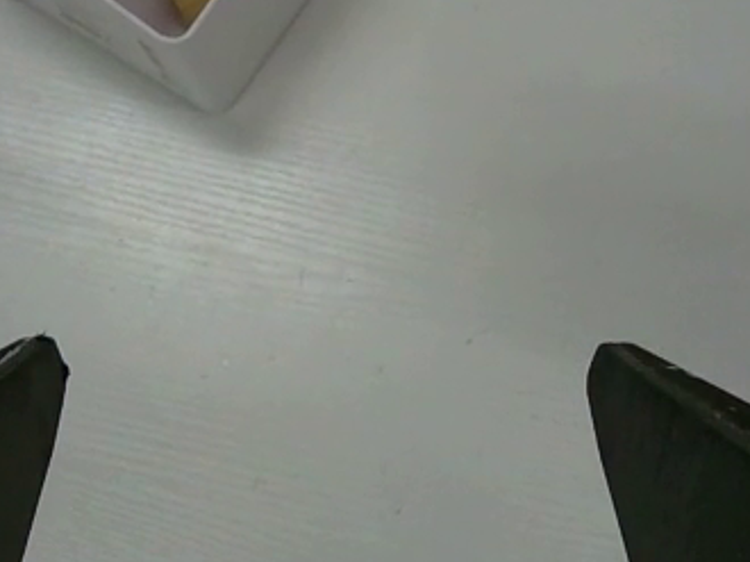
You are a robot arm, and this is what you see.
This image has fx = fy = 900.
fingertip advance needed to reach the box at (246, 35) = 20.9 centimeters
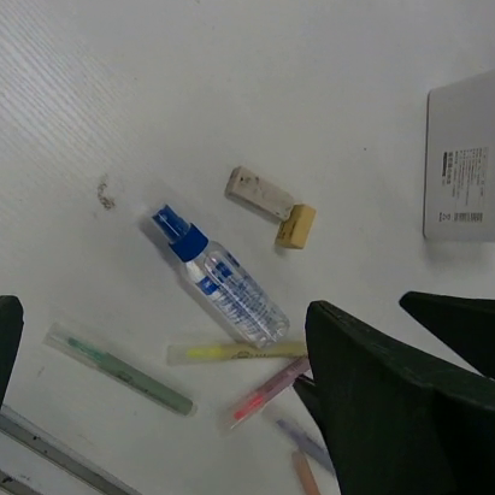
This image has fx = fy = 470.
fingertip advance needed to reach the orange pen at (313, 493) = 1.2 centimeters
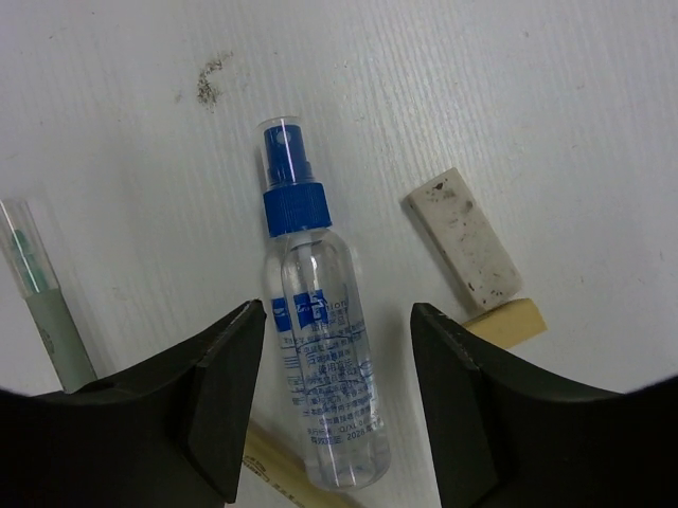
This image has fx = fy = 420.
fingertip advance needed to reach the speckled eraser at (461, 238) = 2.5 centimeters
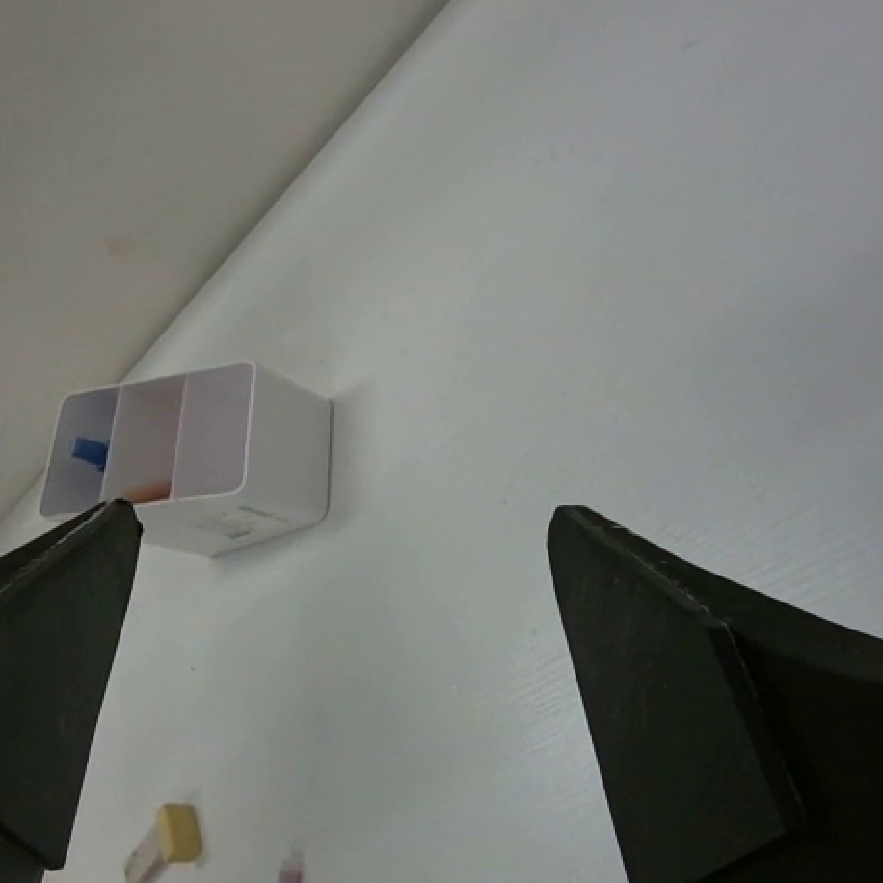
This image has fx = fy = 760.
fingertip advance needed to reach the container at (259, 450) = 21.2 centimeters
